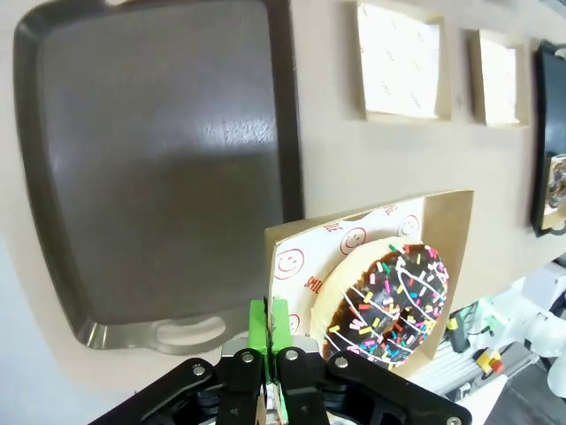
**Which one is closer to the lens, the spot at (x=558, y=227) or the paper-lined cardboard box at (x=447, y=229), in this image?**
paper-lined cardboard box at (x=447, y=229)

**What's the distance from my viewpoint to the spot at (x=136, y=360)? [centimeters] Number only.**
35.6

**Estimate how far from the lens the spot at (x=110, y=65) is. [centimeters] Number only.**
26.0

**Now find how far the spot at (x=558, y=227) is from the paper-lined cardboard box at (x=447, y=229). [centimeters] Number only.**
62.3

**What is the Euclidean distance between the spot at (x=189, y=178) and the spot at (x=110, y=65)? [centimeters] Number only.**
14.3

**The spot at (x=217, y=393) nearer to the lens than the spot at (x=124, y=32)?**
yes

